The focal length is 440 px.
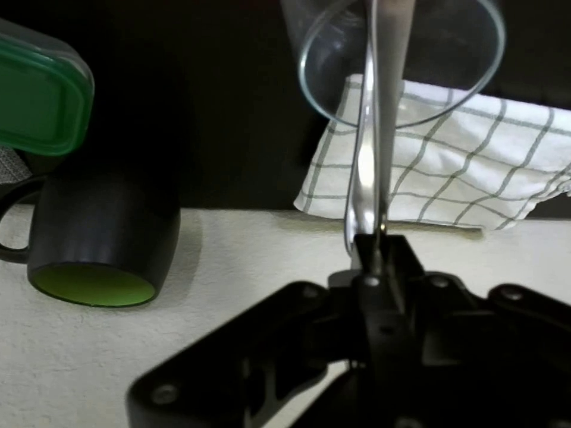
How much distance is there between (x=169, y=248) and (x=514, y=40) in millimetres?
283

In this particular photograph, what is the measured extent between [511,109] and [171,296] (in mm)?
316

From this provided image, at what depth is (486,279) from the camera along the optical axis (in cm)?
43.1

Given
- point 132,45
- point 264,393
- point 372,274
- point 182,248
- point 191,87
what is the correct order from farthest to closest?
point 182,248
point 191,87
point 132,45
point 372,274
point 264,393

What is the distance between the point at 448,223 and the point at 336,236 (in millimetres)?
111

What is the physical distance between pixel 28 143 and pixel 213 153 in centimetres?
13.1

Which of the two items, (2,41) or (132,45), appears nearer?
(2,41)

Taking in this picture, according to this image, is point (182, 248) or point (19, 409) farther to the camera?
point (182, 248)

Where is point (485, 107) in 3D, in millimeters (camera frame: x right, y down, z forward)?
(142, -76, 305)

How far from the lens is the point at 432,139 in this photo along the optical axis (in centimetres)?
33.1

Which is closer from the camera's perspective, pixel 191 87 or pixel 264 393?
pixel 264 393

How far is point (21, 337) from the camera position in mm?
367

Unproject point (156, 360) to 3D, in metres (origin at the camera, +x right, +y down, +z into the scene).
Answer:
(-0.107, 0.122, 0.366)

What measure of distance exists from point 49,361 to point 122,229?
0.14 m

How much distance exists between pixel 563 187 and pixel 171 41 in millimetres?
335

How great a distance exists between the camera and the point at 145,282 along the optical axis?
31.5cm

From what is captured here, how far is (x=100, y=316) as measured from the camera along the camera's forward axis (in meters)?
0.38

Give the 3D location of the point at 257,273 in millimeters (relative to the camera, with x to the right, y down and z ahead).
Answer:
(-27, 57, 414)

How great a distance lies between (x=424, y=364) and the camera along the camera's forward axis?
0.288ft

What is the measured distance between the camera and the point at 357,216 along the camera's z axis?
0.552ft

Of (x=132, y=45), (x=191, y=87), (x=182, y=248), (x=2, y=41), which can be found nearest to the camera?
(x=2, y=41)

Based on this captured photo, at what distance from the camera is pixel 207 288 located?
0.40 metres

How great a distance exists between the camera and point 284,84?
0.987ft
